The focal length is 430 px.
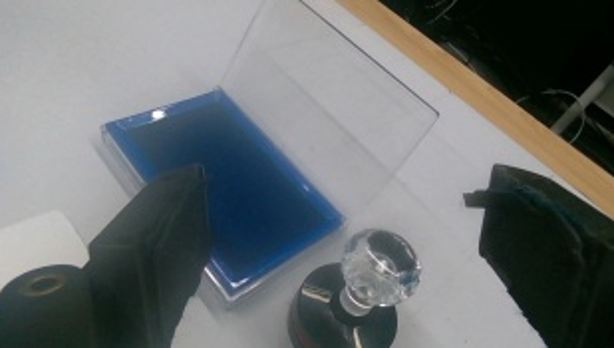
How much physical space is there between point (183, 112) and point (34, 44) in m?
0.129

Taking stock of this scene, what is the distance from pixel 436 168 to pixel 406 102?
118mm

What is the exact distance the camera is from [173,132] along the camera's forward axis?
0.897ft

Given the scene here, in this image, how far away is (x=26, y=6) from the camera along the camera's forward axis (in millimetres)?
337

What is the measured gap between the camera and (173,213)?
7.8cm

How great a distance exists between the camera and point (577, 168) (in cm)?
42.1

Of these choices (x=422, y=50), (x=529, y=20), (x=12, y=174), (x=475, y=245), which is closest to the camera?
(x=12, y=174)

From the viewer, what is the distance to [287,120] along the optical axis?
304mm

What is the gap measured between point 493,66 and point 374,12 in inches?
58.04

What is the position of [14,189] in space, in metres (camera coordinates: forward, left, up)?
(0.235, 0.159, -0.009)

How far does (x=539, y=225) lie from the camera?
0.079 metres

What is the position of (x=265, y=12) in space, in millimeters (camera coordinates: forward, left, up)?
(280, 27, 104)

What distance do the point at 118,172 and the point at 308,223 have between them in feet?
0.389

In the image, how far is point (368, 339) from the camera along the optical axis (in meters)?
0.203

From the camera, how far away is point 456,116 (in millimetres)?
393

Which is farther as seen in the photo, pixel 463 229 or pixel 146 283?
pixel 463 229

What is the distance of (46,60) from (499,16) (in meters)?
1.795

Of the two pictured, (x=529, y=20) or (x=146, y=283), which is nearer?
(x=146, y=283)

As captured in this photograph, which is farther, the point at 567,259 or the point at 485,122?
the point at 485,122

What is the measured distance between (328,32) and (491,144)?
201 millimetres

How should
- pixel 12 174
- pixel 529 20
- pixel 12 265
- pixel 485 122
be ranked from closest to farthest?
pixel 12 265
pixel 12 174
pixel 485 122
pixel 529 20

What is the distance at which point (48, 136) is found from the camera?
26.4 cm

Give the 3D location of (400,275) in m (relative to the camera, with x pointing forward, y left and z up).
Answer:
(0.174, -0.038, -0.041)
